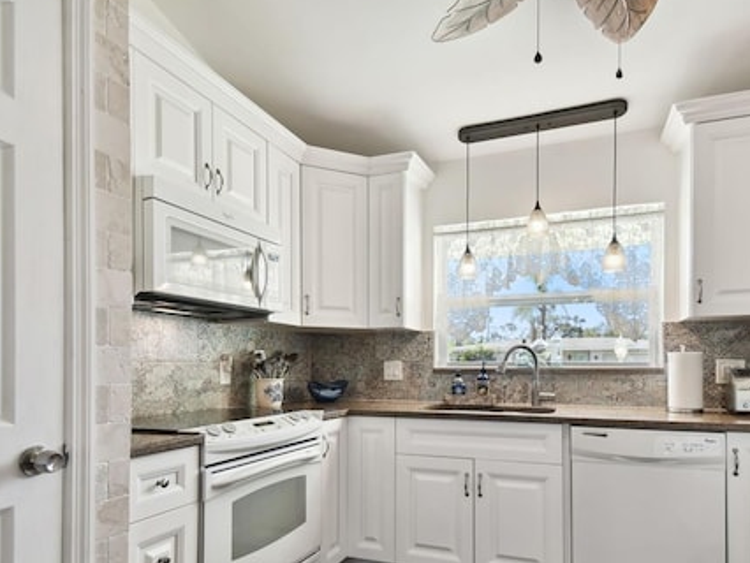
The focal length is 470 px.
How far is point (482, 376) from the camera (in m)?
2.917
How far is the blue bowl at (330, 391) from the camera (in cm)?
297.4
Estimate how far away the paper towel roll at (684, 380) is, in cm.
242.6
